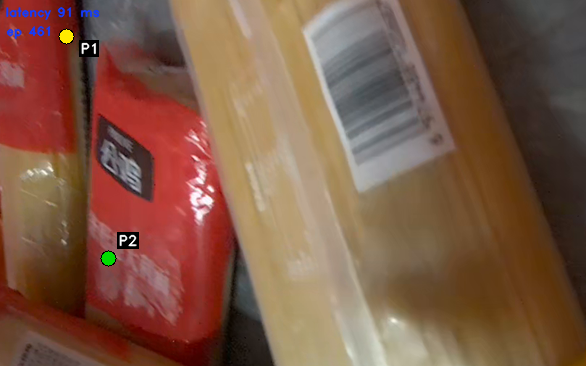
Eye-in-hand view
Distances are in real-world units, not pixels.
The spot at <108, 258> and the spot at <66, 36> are 109 millimeters apart.
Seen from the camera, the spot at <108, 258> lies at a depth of 228 millimeters.
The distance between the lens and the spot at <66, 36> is 264 millimeters.
